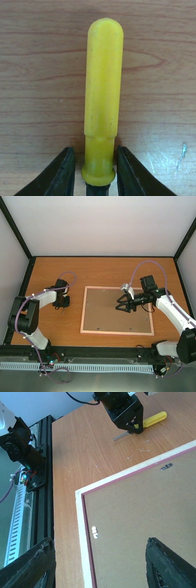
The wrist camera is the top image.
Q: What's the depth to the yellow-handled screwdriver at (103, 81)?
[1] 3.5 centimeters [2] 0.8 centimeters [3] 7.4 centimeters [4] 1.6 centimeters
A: [3] 7.4 centimeters
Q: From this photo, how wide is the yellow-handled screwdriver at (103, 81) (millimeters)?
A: 17 millimeters
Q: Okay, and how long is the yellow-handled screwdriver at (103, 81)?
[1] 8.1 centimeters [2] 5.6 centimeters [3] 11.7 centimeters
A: [1] 8.1 centimeters
